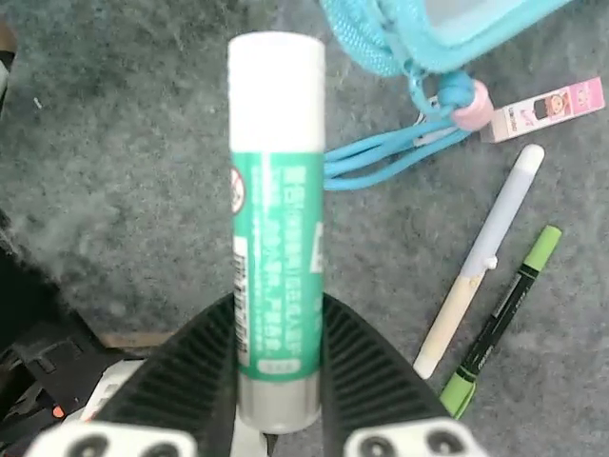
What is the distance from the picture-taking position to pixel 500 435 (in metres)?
0.270

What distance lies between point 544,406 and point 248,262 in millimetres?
253

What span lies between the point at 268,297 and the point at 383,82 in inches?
5.99

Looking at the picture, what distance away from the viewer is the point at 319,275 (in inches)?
4.26

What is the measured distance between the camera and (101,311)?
0.226 meters

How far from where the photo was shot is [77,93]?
0.202 m

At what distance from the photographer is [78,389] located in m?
0.229

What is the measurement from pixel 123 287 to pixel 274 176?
0.162 metres

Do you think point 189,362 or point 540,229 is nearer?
point 189,362

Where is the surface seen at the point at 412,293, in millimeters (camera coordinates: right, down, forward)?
(56, 37, 242)

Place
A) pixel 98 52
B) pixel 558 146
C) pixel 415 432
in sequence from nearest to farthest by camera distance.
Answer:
pixel 415 432 < pixel 98 52 < pixel 558 146

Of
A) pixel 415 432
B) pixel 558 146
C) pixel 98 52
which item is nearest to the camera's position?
pixel 415 432

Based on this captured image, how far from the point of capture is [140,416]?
80 mm

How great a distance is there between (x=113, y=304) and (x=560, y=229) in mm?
249

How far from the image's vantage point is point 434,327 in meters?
0.243

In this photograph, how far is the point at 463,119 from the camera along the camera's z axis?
0.191m

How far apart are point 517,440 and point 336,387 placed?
240mm

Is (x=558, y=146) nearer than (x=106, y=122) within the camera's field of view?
No

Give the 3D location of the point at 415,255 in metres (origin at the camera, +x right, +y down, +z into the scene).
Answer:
(0.056, 0.015, 0.238)

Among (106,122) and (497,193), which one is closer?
(106,122)

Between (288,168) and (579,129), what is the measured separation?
20.8cm

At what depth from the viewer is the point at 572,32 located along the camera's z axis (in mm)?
223

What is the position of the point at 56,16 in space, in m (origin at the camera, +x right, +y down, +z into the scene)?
(-0.117, -0.097, 0.195)
